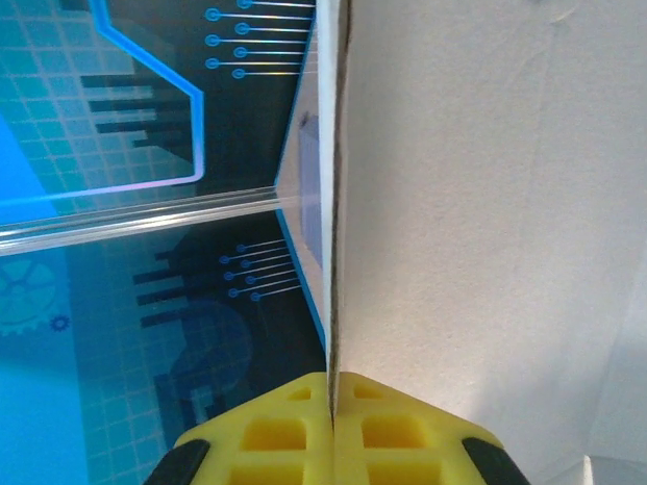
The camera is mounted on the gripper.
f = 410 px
- Which is the far one, point (244, 336) or the white panel at pixel (494, 199)?
- Point (244, 336)
- Checking: how far is point (377, 115) from the white panel at pixel (494, 199)?
- 4.3 centimetres
- Has point (103, 111) got more than 37 centimetres of space between it and the camera?
- Yes
